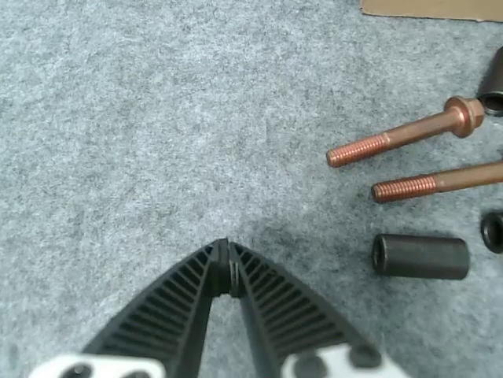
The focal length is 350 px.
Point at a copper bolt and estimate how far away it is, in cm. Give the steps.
Location: (461, 116)
Edge pixels: (356, 161), (482, 107)
Span in the image = sqrt((482 - 356)**2 + (161 - 107)**2) = 137 px
Physical span ~ 6.2 cm
Depth = focal length * physical span / span in the image = 350 * 6.2 / 137 = 15.8 cm
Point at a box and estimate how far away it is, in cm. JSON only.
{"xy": [470, 11], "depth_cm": 19.5}
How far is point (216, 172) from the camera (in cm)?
18.0
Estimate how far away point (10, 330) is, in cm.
15.8
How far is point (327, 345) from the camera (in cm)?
7.8
